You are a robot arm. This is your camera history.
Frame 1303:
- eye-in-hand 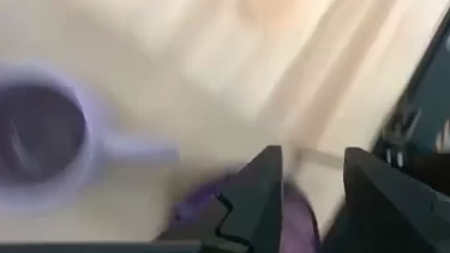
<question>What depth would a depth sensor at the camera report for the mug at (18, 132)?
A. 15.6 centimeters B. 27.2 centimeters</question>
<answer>B. 27.2 centimeters</answer>
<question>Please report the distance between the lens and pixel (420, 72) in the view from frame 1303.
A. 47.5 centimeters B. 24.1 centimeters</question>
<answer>A. 47.5 centimeters</answer>
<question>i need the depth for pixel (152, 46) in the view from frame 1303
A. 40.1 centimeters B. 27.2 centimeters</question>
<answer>A. 40.1 centimeters</answer>
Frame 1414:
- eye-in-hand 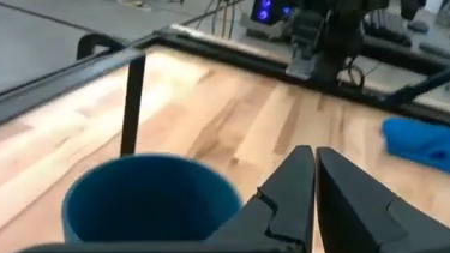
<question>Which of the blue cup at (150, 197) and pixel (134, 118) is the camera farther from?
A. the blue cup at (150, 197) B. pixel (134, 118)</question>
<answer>B. pixel (134, 118)</answer>
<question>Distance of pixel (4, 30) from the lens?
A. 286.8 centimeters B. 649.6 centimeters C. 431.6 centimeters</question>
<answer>A. 286.8 centimeters</answer>
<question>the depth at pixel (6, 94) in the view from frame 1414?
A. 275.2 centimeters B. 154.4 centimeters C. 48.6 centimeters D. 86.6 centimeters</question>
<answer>C. 48.6 centimeters</answer>
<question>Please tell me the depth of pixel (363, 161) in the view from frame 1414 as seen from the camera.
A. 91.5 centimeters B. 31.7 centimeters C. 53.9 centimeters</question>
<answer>C. 53.9 centimeters</answer>
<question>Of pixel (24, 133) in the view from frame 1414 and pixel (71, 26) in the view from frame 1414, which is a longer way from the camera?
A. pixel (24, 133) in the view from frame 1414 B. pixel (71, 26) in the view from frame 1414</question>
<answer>B. pixel (71, 26) in the view from frame 1414</answer>
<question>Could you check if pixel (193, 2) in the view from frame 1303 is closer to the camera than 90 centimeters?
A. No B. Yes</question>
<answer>B. Yes</answer>
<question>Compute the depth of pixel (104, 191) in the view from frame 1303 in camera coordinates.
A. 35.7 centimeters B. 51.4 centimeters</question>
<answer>A. 35.7 centimeters</answer>
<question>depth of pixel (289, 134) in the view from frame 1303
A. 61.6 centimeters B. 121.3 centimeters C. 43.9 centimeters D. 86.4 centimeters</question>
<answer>C. 43.9 centimeters</answer>
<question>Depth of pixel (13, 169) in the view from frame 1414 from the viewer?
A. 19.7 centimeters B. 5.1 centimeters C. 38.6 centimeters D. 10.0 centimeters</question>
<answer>C. 38.6 centimeters</answer>
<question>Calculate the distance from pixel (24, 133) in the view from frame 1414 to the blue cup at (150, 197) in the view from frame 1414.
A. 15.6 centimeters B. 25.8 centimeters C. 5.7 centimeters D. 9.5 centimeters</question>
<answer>B. 25.8 centimeters</answer>
